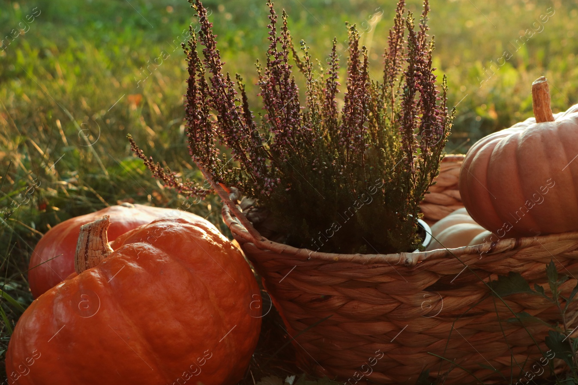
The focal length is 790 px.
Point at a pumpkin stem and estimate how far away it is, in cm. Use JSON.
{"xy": [92, 244], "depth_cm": 71.6}
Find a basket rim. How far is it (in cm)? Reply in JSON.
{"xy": [451, 253], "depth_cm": 66.1}
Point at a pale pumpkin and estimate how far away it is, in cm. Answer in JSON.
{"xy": [562, 167], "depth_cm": 71.0}
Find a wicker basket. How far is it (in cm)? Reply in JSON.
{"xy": [435, 295], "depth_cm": 68.9}
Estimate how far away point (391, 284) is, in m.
0.676
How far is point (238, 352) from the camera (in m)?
0.718
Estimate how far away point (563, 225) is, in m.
0.718
